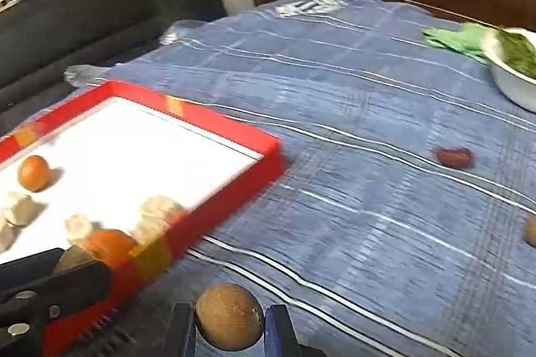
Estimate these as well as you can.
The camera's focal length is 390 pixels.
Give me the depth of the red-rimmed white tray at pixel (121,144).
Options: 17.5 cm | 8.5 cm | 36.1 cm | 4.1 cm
36.1 cm
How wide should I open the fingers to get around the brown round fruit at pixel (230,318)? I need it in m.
0.020 m
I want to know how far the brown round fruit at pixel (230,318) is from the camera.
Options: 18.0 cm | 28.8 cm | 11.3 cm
11.3 cm
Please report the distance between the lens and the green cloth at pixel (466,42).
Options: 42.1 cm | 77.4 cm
42.1 cm
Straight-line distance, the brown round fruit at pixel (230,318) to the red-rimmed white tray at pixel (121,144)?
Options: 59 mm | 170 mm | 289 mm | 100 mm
289 mm
